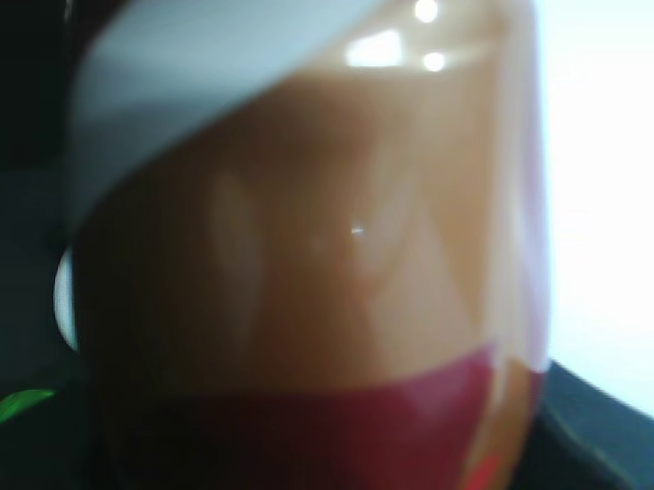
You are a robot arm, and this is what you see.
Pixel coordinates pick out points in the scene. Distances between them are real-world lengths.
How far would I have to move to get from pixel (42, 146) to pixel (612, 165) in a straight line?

32cm

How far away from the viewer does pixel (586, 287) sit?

31cm

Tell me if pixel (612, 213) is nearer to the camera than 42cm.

yep

